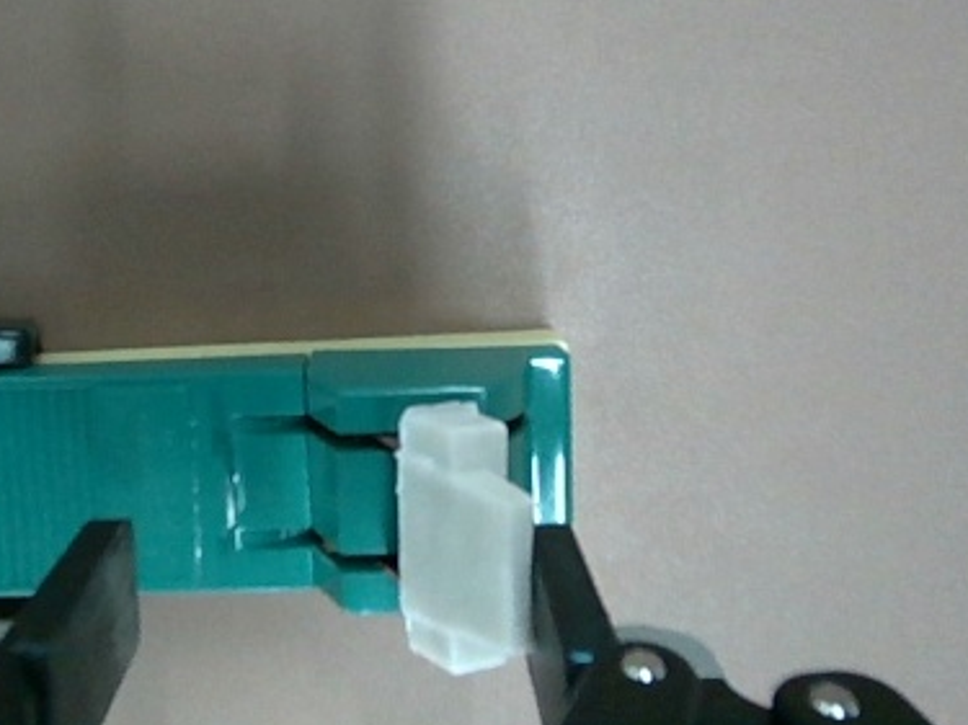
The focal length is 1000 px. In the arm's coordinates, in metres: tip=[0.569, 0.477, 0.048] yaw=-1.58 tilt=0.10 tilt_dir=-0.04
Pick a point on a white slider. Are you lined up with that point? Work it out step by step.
White slider: at (463, 543)
Spot straight below the gripper: (322, 558)
Error right in the image ≈ 0.023 m
Error up in the image ≈ 0.011 m
Image right, in the arm's axes = (cos(yaw), sin(yaw)) = (cos(-1.58), sin(-1.58)) = (-0.009, -1.000)
Image up, in the arm's axes = (-sin(yaw), cos(yaw)) = (1.000, -0.009)
Move = error right · image right + error up · image up = 0.023 · (-0.009, -1.000) + 0.011 · (1.000, -0.009) = (0.011, -0.023) m
New position = tip + move = (0.569, 0.477) + (0.011, -0.023) = (0.580, 0.454) m
Distance to move = √(0.011² + (-0.023)²) = 0.025 m
Lined up (within 0.02 m)? 0.025 ≥ 0.02, so no
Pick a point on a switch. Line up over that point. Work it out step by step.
Switch: at (132, 470)
Spot straight below the gripper: (322, 558)
Error right in the image ≈ -0.037 m
Error up in the image ≈ 0.014 m
Image right, in the arm's axes = (cos(yaw), sin(yaw)) = (cos(-1.58), sin(-1.58)) = (-0.009, -1.000)
Image up, in the arm's axes = (-sin(yaw), cos(yaw)) = (1.000, -0.009)
Move = error right · image right + error up · image up = -0.037 · (-0.009, -1.000) + 0.014 · (1.000, -0.009) = (0.014, 0.037) m
New position = tip + move = (0.569, 0.477) + (0.014, 0.037) = (0.583, 0.514) m
Distance to move = √(0.014² + 0.037²) = 0.040 m
Lined up before the move (within 0.02 m)? 0.040 ≥ 0.02, so no
